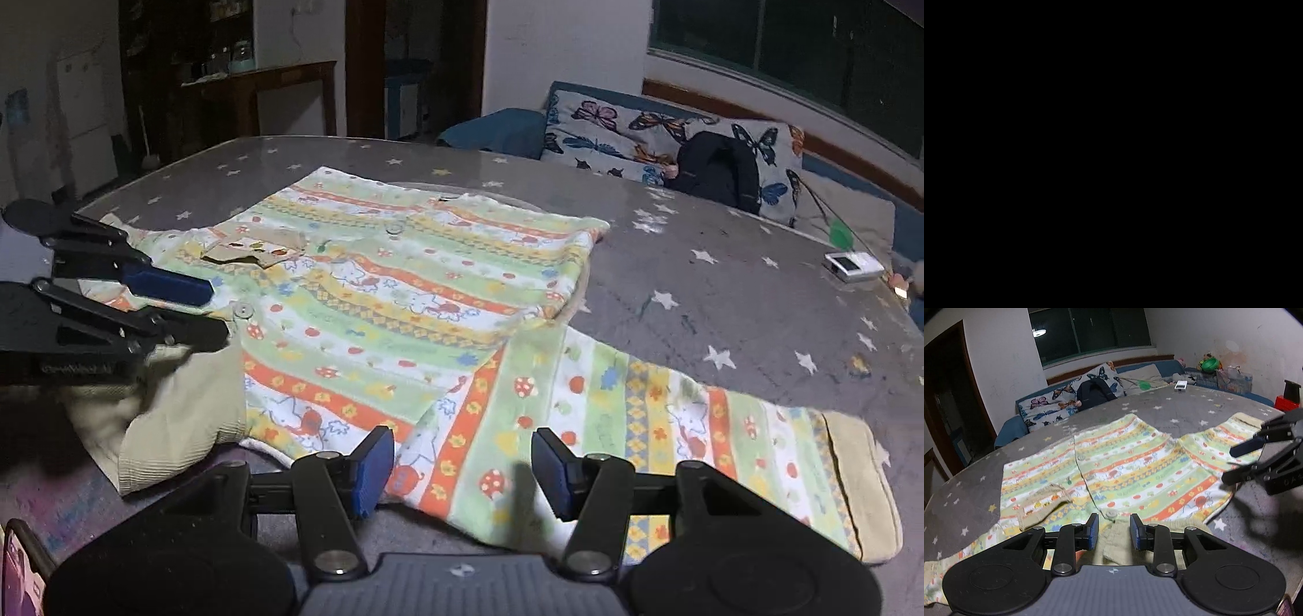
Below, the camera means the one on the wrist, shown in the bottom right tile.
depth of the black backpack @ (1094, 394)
57.2 in.
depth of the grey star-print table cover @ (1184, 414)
15.9 in.
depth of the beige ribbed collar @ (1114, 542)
6.2 in.
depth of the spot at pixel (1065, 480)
10.6 in.
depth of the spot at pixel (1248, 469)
5.7 in.
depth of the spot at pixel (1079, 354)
86.0 in.
